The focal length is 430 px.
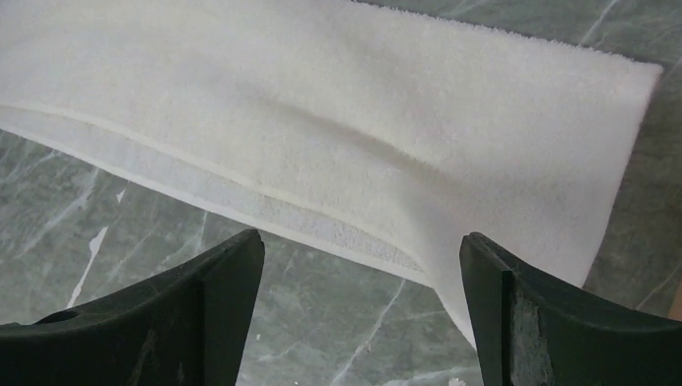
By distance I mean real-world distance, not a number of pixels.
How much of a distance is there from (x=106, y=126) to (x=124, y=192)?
58mm

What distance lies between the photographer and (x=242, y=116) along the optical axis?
28.9 centimetres

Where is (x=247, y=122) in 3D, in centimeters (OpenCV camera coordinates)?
(-6.1, -4.6, 28.6)

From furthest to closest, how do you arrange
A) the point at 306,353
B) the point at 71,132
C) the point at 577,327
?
1. the point at 71,132
2. the point at 306,353
3. the point at 577,327

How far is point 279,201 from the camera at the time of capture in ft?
0.877

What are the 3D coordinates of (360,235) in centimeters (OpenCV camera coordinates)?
(1.1, 2.4, 24.3)

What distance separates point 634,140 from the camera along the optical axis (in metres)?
0.197

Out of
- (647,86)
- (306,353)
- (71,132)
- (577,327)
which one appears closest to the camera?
(577,327)

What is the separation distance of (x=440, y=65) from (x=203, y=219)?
0.178 metres

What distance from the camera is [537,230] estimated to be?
0.207 metres

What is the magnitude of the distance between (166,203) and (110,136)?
0.260 ft

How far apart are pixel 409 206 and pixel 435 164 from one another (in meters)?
0.027

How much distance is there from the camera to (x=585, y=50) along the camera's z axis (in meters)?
0.213

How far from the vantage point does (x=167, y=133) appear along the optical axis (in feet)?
1.024

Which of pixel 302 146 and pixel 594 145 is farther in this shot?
pixel 302 146

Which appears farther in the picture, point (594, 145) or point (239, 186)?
point (239, 186)

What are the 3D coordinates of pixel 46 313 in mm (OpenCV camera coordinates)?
(-210, 87, 324)

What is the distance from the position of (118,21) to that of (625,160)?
0.377 meters

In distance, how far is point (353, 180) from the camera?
0.812 ft

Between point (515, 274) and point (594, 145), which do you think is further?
point (594, 145)

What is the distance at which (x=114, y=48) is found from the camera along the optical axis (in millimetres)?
352

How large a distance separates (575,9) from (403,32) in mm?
96

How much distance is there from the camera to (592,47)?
212mm
